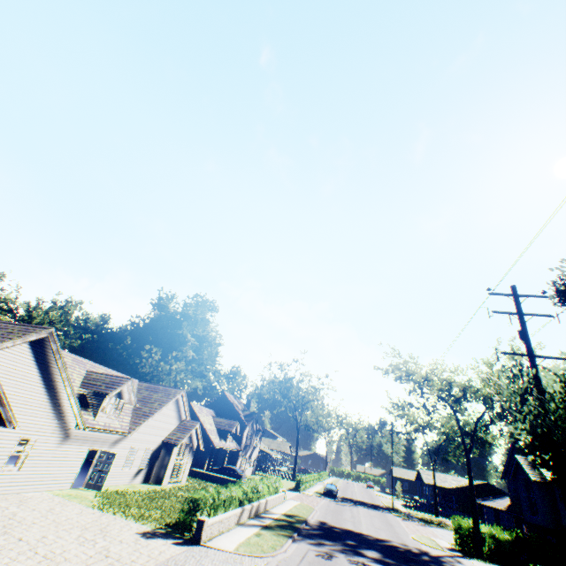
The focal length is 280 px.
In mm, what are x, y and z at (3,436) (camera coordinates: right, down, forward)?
(-13909, 7625, 14062)

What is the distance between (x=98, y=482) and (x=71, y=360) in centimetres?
886

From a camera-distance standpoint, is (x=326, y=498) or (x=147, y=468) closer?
(x=147, y=468)

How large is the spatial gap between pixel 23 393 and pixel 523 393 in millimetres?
22285

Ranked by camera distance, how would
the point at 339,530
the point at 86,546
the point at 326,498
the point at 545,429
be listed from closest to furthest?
1. the point at 545,429
2. the point at 86,546
3. the point at 339,530
4. the point at 326,498

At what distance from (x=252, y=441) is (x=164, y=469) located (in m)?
26.8

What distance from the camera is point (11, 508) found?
12688 mm

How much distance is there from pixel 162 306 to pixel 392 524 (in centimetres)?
6901

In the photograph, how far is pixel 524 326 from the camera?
10.9 metres

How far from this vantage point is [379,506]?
44.2 meters

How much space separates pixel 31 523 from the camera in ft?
38.1

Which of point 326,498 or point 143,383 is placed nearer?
point 143,383

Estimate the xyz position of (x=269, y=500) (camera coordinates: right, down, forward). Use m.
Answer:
(-1.18, 18.79, 24.39)

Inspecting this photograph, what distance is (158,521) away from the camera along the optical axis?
1512 cm

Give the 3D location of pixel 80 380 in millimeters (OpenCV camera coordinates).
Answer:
(-14995, 7252, 21000)

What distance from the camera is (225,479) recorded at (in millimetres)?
31734

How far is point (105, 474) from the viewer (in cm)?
1897

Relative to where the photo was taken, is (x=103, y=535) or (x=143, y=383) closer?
(x=103, y=535)

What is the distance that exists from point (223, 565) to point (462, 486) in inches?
2385

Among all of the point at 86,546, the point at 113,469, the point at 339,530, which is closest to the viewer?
the point at 86,546

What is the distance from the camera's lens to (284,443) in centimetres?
7500

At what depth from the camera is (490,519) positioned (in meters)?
39.8

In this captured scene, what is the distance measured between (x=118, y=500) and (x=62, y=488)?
3.52 m
